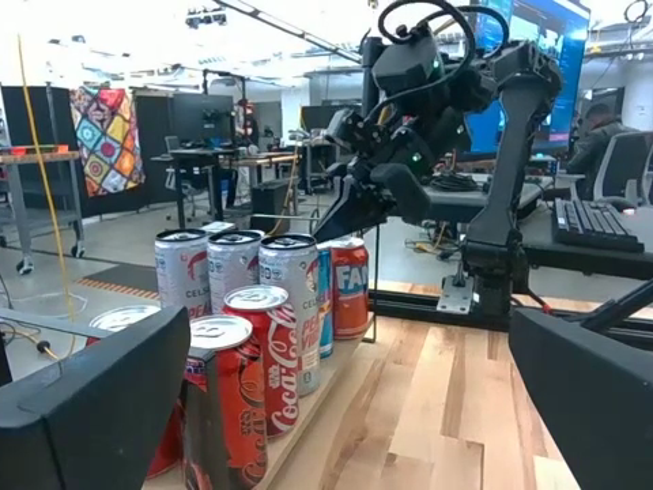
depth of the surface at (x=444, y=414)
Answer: 48.6 cm
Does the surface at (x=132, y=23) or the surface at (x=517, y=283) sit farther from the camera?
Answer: the surface at (x=132, y=23)
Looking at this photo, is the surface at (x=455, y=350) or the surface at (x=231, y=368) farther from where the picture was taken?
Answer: the surface at (x=455, y=350)
